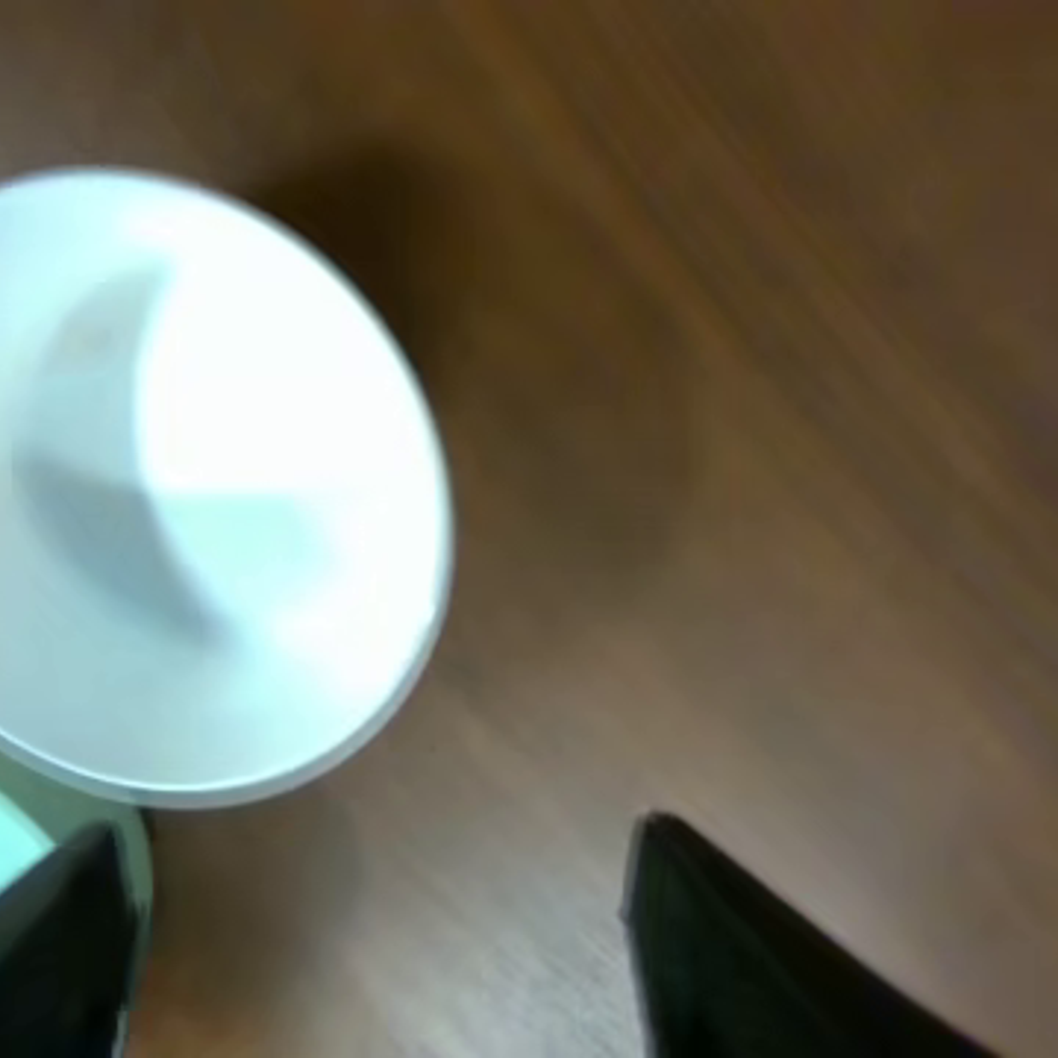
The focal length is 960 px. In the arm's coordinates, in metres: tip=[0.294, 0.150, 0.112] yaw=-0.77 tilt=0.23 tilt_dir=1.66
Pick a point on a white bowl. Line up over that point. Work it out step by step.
White bowl: pixel (142, 471)
Where the gripper would land: (487, 521)
Error right in the picture: about -0.081 m
Error up in the picture: about 0.007 m
Picture right, in the arm's axes = (cos(yaw), sin(yaw)) = (cos(-0.77), sin(-0.77)) = (0.718, -0.696)
Picture up, in the arm's axes = (-sin(yaw), cos(yaw)) = (0.696, 0.718)
Move = error right * picture right + error up * picture up = -0.081 * (0.718, -0.696) + 0.007 * (0.696, 0.718) = (-0.053, 0.061) m
Goal = tip + move = (0.294, 0.150) + (-0.053, 0.061) = (0.241, 0.211) m
Length of the move = sqrt((-0.053)^2 + 0.061^2) = 0.081 m
Lined up before the move (within 0.02 m)? 0.081 >= 0.02, so no
